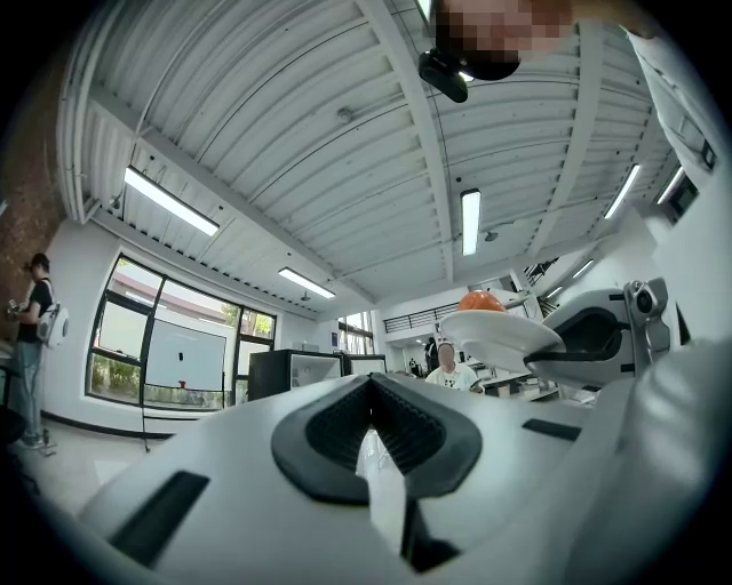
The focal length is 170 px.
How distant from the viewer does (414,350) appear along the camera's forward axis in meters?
4.939

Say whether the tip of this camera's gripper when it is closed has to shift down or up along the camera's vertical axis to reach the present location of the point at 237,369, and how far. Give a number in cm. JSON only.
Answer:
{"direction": "down", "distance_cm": 160.7}

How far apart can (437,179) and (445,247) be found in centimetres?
127.2

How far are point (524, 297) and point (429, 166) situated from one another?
9.847 feet

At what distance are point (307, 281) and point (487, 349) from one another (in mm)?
2762

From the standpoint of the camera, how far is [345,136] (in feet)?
4.012

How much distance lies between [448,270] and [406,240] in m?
1.270

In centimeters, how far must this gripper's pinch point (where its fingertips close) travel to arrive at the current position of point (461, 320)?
7.9

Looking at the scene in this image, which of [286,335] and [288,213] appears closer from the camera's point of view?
[288,213]

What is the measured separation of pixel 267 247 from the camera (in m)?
2.369

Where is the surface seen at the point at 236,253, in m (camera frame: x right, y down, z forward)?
(-2.107, -0.609, 2.352)

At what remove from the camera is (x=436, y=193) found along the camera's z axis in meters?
1.687

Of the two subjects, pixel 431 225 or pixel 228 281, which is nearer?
pixel 431 225

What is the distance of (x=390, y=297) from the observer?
4.372 meters

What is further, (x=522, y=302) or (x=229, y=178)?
(x=522, y=302)

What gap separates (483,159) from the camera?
140.2 cm

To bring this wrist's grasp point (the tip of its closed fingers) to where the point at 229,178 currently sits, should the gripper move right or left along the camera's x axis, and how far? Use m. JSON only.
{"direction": "left", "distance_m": 1.449}

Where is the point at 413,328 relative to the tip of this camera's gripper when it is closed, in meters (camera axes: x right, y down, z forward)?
(1.354, 1.069, 4.875)

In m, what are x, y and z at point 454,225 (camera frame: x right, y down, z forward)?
(1.312, -0.989, 2.361)

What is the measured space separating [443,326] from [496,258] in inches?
168.93

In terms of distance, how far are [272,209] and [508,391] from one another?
4.544 metres

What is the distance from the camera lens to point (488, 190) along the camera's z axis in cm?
177.2

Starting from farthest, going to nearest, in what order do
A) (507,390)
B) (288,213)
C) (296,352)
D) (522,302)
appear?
(522,302) > (507,390) > (288,213) > (296,352)

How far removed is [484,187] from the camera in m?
1.744

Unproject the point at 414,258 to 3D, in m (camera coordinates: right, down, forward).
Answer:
(0.862, -0.592, 3.084)

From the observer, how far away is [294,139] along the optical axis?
1.176m

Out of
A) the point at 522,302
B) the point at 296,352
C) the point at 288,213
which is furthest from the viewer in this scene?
the point at 522,302
